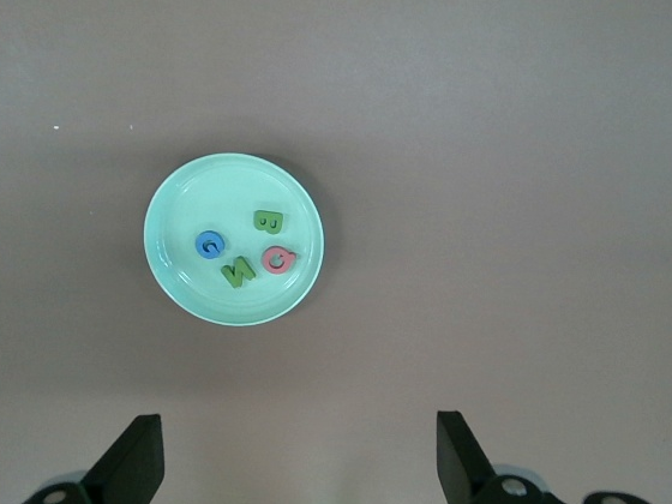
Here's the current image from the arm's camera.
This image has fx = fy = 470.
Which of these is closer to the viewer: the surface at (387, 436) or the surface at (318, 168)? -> surface at (318, 168)
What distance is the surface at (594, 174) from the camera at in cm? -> 51.8
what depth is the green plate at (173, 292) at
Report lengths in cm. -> 52.8
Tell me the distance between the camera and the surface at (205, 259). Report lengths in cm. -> 53.6
